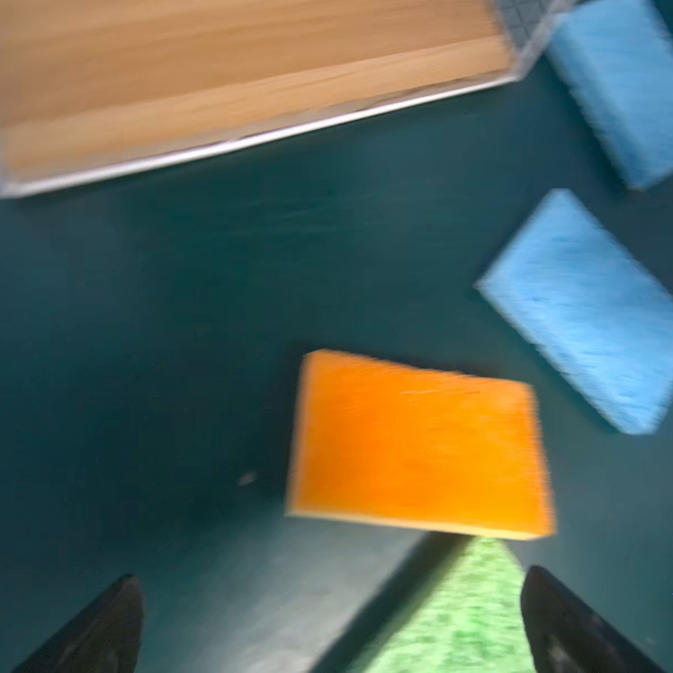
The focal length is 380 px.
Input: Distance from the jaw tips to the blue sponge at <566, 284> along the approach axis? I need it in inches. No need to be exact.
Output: 6 inches
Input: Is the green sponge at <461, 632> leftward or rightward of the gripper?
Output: Right
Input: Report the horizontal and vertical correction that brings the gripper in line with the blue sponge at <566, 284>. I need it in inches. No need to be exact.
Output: Right 5 inches, up 1 inch
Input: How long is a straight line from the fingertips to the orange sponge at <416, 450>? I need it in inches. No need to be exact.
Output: 3 inches
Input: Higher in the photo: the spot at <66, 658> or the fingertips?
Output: The fingertips
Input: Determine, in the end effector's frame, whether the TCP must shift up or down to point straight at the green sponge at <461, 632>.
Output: Down
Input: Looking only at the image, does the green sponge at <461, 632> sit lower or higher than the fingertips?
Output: Lower
